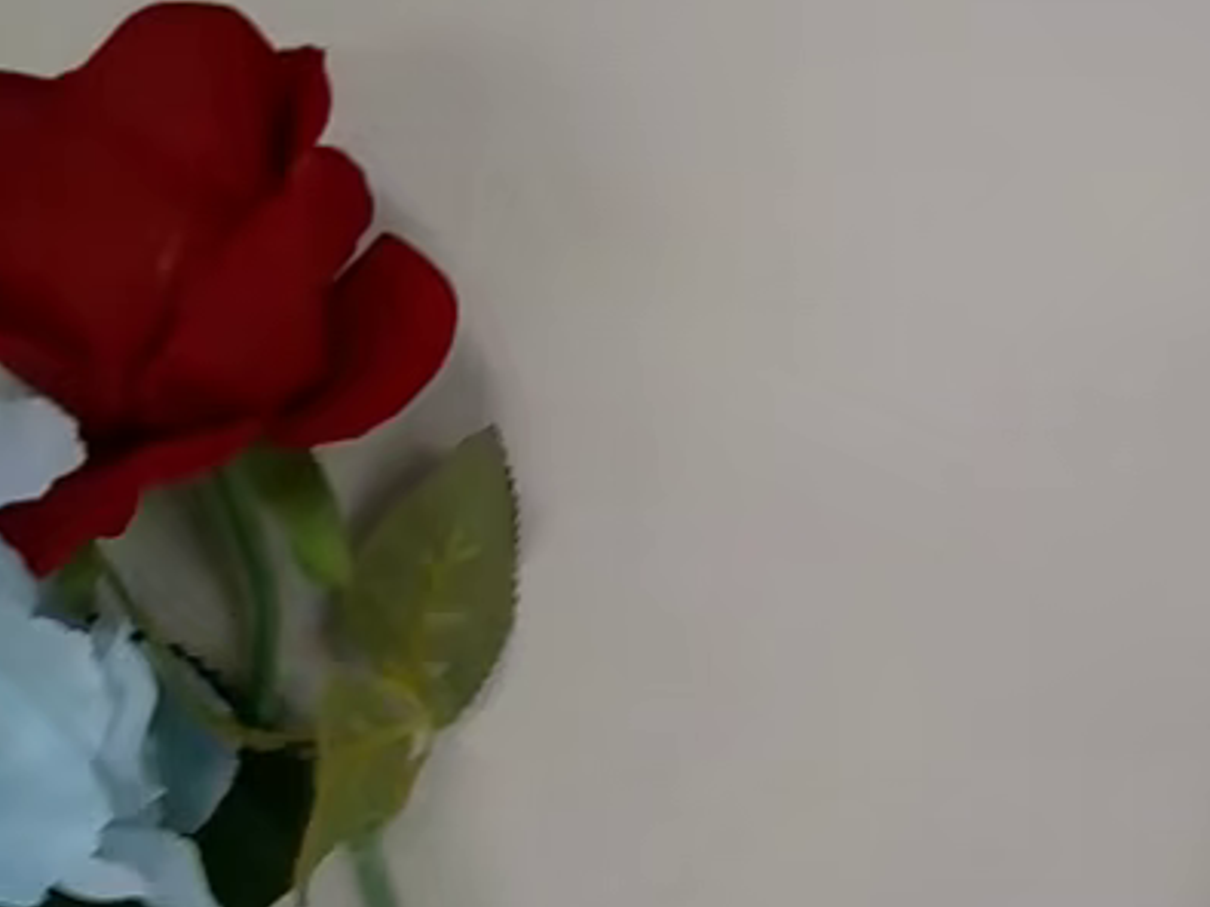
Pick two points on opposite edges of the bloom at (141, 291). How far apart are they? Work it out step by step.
True span ≈ 6.0 cm
Edge pixels: (50, 82), (217, 464)
Span in the image = √((217 - 50)² + (464 - 82)²) = 417 px
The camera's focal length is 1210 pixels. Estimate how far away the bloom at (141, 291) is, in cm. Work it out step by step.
Distance from the camera = focal length × true span / span in the image = 1210 × 6.0 / 417 = 17.4 cm
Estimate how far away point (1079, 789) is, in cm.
22.2
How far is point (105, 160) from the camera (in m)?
0.17
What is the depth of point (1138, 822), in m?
0.22
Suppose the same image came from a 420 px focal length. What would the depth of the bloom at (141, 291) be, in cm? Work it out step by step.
Distance from the camera = focal length × true span / span in the image = 420 × 6.0 / 417 = 6.0 cm
